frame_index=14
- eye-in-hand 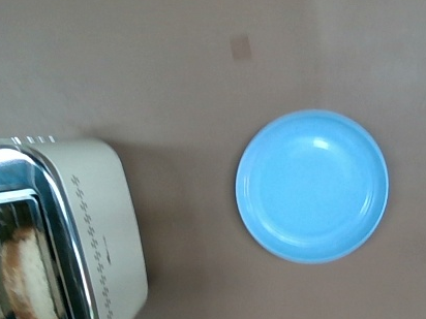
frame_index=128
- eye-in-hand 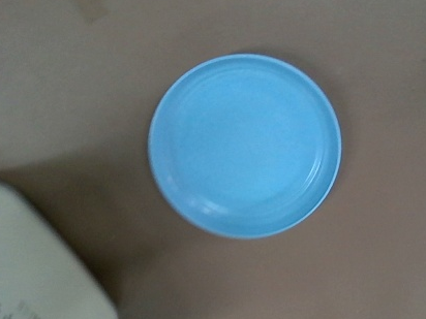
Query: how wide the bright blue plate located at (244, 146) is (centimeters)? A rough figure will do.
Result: 20
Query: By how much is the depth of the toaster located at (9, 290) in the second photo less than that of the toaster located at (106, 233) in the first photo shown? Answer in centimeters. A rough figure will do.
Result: 8
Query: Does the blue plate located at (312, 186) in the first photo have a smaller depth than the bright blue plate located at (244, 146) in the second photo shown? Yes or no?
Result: no
